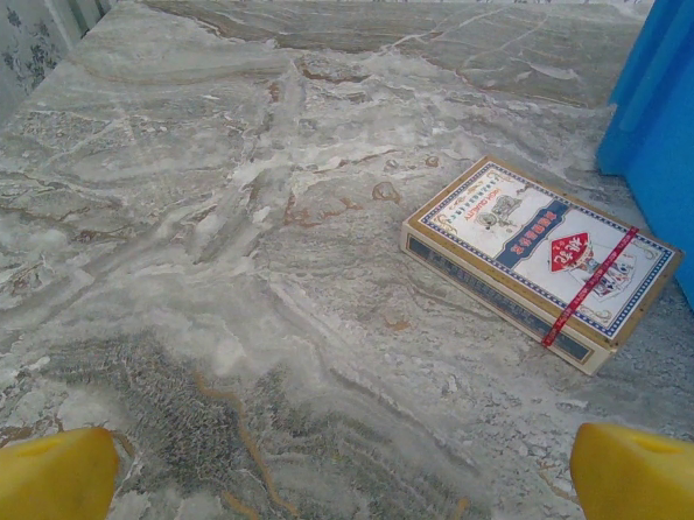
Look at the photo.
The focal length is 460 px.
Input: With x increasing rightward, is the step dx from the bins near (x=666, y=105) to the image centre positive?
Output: No
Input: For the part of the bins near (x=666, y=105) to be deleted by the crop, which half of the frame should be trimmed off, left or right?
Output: Right
